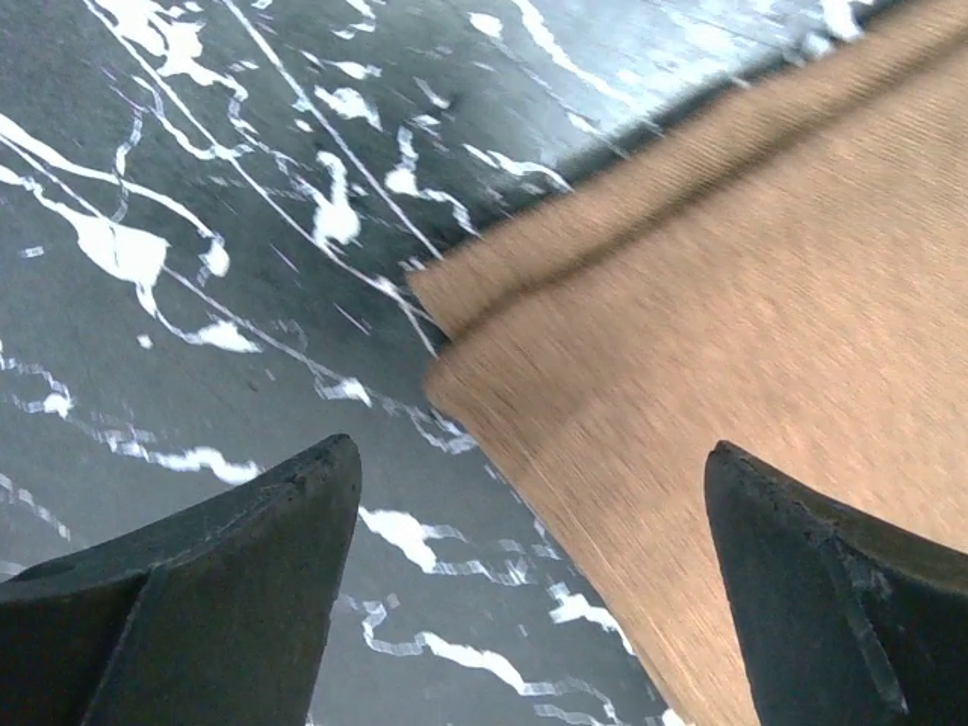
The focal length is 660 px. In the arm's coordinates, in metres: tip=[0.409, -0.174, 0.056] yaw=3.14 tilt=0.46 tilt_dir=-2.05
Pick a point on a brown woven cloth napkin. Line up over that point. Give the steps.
Brown woven cloth napkin: at (865, 286)
Going straight down, the gripper lands at: (507, 388)
Offset right in the picture ~ 0.104 m
Offset up in the picture ~ 0.021 m
Picture right, in the arm's axes = (cos(yaw), sin(yaw)) = (cos(3.14), sin(3.14)) = (-1.000, 0.002)
Picture up, in the arm's axes = (-sin(yaw), cos(yaw)) = (-0.002, -1.000)
Move = offset right * picture right + offset up * picture up = 0.104 * (-1.000, 0.002) + 0.021 * (-0.002, -1.000) = (-0.104, -0.021) m
Target = tip + move = (0.409, -0.174) + (-0.104, -0.021) = (0.305, -0.195) m
Length of the move = sqrt((-0.104)**2 + (-0.021)**2) = 0.106 m
Lined up before moving (within 0.02 m)? 0.106 >= 0.02, so no
